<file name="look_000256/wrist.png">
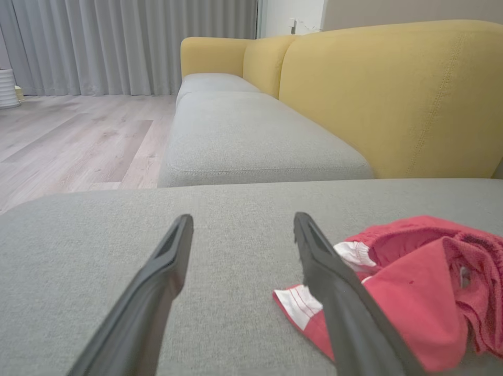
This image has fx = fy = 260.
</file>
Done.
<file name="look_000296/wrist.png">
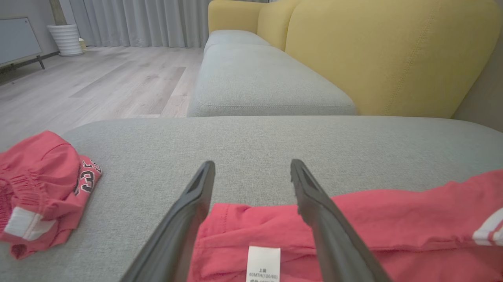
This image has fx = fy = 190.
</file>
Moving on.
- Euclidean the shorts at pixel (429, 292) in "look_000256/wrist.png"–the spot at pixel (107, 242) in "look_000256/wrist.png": 0.32 m
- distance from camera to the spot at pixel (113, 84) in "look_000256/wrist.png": 3.31 m
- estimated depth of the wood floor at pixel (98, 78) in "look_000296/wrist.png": 1.72 m
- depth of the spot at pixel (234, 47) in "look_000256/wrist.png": 2.57 m
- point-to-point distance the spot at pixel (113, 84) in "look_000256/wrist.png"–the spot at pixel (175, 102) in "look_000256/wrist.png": 1.04 m
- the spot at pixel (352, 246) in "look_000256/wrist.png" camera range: 0.25 m
